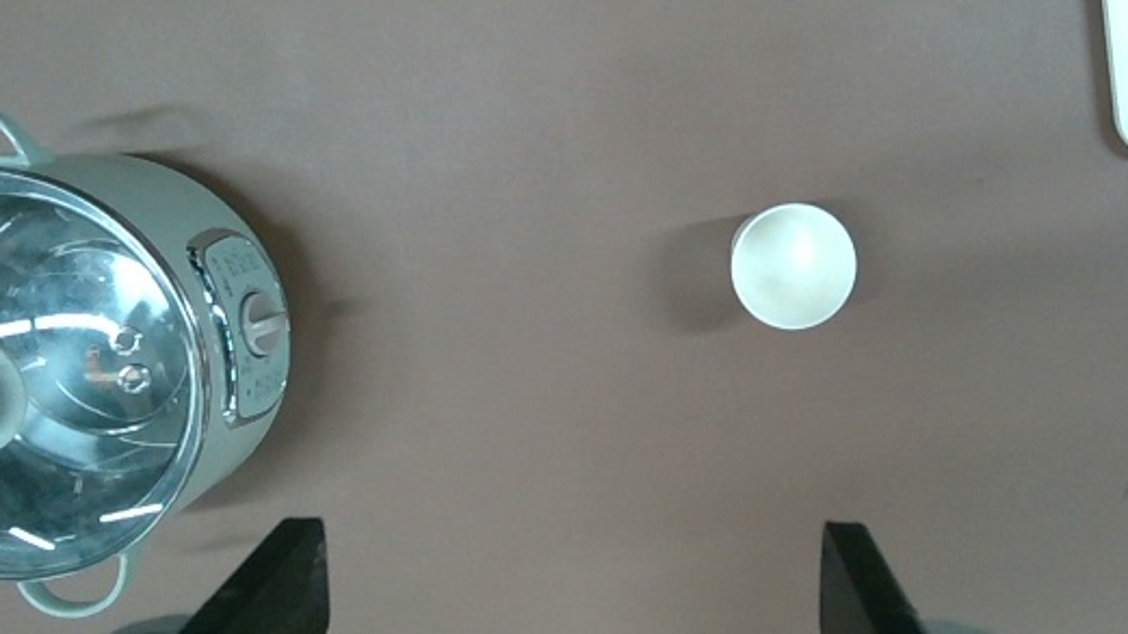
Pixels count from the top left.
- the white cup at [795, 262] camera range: 52.4 cm
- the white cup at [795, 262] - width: 7.7 cm
